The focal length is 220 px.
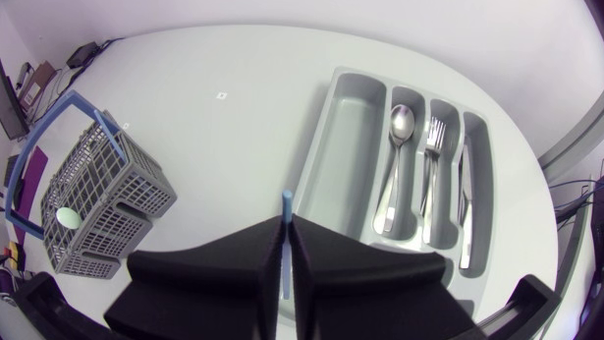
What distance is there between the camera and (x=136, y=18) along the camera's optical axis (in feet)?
1.612

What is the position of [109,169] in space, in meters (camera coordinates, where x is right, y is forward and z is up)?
(-0.222, 0.187, -0.002)

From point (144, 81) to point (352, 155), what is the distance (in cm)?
51.5

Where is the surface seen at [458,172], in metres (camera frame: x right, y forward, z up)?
(0.235, 0.276, -0.006)

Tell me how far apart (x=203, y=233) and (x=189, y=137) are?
0.169 metres

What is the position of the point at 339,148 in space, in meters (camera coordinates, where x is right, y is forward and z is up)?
(0.055, 0.324, 0.031)

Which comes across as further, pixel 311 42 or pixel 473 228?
pixel 311 42

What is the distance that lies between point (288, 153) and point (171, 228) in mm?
208

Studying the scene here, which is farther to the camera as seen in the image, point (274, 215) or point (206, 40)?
point (206, 40)

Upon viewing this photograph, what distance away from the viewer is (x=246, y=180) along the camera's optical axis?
0.309 m

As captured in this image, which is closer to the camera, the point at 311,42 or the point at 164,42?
the point at 311,42

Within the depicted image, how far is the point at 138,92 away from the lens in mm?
406

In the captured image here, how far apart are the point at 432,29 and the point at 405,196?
0.401 metres

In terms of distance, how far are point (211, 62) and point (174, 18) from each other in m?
0.324

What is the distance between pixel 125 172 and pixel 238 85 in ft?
0.886

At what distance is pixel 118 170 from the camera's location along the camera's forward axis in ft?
0.631

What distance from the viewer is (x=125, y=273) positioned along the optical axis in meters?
0.243

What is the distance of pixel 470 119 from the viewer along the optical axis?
0.294m

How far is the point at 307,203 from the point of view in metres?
0.285

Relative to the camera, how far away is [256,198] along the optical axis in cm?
29.7

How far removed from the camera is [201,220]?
0.933ft

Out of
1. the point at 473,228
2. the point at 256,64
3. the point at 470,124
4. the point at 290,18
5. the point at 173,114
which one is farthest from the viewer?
the point at 290,18

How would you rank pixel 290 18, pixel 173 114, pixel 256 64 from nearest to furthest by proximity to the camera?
1. pixel 173 114
2. pixel 256 64
3. pixel 290 18
